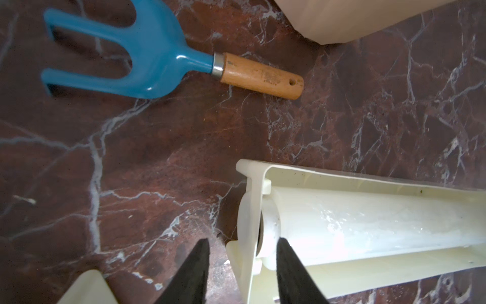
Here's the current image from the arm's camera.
For this frame, decide whether the end effector is aligned with the plastic wrap roll to within 1.6 inches. True or false? Answer: False
How far off are the gripper fingertips from the wooden handle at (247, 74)? Answer: Approximately 4.7 inches
If the gripper moves 1.9 inches in the direction it points, is it still short of the plastic wrap roll, or not? True or false? Answer: False
